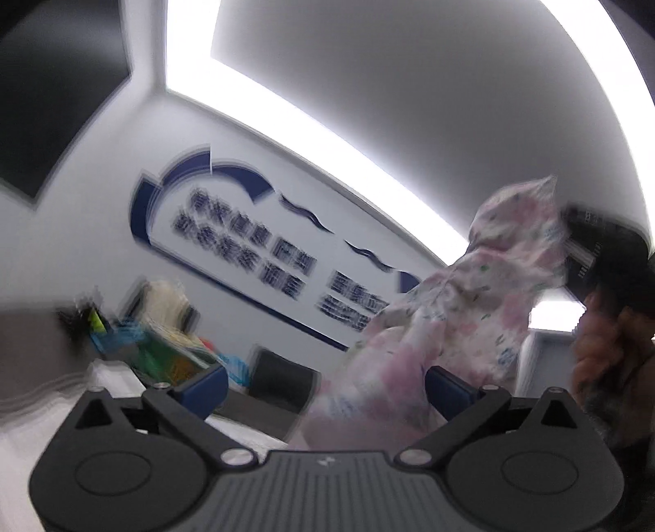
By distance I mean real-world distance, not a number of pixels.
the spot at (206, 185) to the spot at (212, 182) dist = 7 centimeters
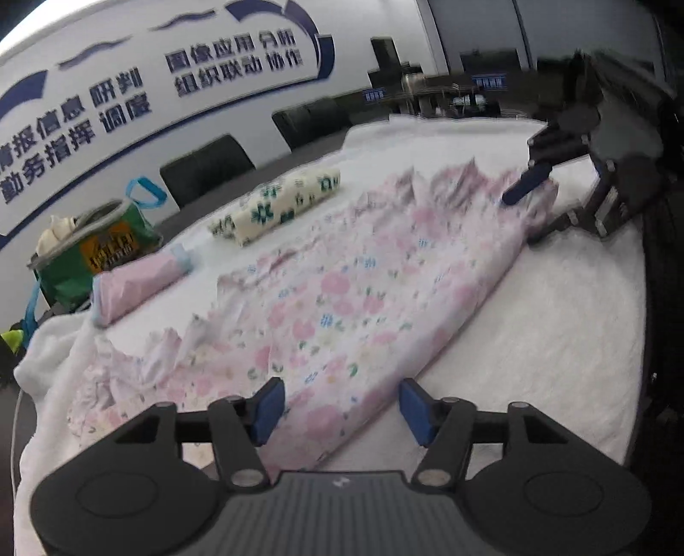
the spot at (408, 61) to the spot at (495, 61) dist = 211 centimeters
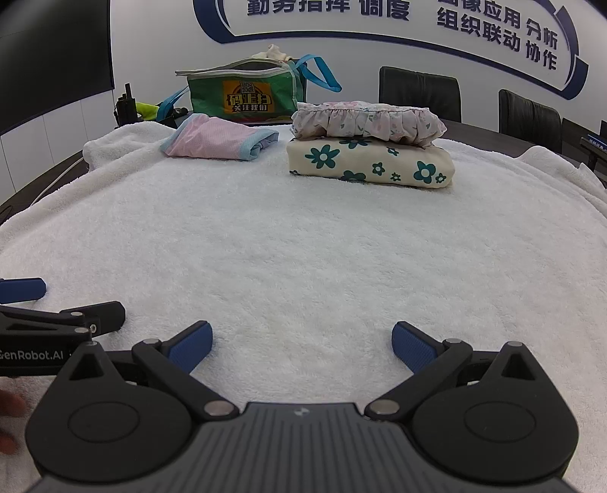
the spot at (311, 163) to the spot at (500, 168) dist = 35 centimeters
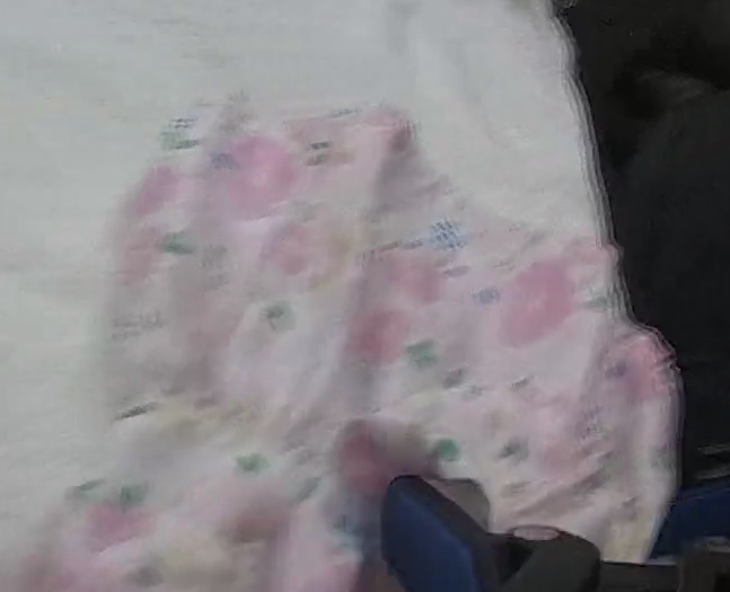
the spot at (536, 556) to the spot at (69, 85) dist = 24 centimeters
